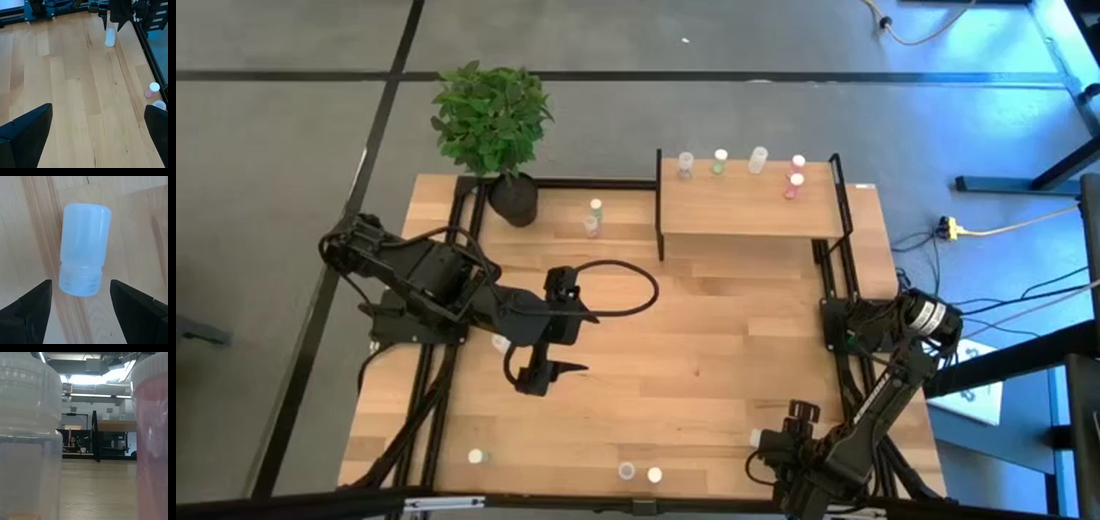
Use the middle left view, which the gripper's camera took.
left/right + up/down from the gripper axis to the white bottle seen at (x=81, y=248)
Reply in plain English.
The horizontal and vertical correction to target the white bottle seen at (x=81, y=248) is 0.2 centimeters left and 2.7 centimeters up.
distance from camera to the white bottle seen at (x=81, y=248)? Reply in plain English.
Along the camera's viewing axis, the white bottle seen at (x=81, y=248) is 10.2 centimeters out.
